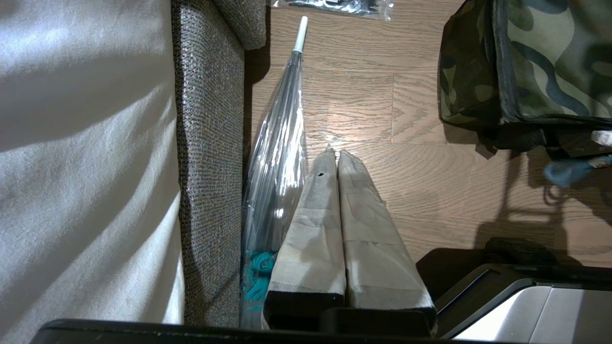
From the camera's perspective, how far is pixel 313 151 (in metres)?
0.59

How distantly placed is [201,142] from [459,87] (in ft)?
1.36

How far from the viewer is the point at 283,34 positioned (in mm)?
592

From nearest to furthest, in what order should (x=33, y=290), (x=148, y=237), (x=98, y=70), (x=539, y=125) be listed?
1. (x=33, y=290)
2. (x=98, y=70)
3. (x=148, y=237)
4. (x=539, y=125)

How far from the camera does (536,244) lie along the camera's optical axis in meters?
0.56

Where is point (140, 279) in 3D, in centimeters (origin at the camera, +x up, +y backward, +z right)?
(-6.8, -20.2, -10.7)

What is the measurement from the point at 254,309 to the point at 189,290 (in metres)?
0.26

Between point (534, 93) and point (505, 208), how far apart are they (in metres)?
0.25

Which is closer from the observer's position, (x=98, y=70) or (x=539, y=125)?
(x=98, y=70)

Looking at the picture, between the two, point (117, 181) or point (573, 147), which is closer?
point (117, 181)

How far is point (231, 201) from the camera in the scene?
0.41 m

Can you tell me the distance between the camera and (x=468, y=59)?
469mm

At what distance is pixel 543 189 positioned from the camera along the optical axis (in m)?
0.58

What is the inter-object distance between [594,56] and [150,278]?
0.57 m

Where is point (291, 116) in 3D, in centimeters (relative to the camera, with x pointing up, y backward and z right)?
(10.8, -56.3, -2.4)

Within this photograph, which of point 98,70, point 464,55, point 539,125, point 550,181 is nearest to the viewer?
point 98,70

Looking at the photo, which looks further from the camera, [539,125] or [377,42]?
[377,42]

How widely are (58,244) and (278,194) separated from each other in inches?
15.52

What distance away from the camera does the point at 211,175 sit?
1.072 ft

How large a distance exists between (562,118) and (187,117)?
1.537 feet

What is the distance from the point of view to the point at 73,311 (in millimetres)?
154

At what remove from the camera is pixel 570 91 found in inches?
16.10

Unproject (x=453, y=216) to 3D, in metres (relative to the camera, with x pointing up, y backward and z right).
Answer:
(-0.077, -0.583, 0.282)
